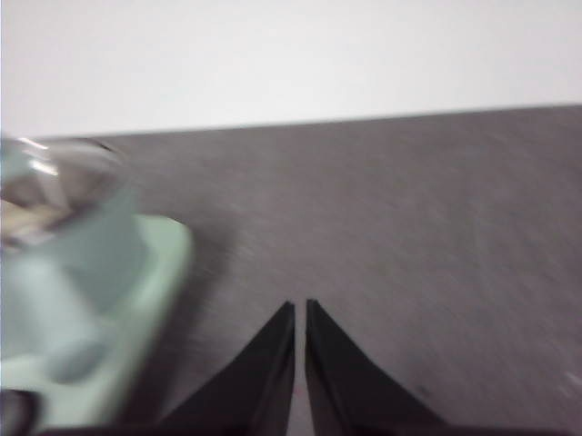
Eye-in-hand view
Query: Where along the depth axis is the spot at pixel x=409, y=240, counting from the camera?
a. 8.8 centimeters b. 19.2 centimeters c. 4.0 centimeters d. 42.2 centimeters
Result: d
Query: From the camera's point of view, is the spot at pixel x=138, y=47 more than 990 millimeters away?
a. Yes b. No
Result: b
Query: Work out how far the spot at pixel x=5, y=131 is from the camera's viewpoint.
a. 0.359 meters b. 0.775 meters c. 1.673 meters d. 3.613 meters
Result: b
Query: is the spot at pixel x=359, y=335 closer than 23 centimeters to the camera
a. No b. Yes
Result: a
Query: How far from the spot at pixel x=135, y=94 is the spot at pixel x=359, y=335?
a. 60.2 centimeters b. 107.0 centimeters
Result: a
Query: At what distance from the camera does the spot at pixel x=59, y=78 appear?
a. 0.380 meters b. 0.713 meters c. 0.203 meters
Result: b
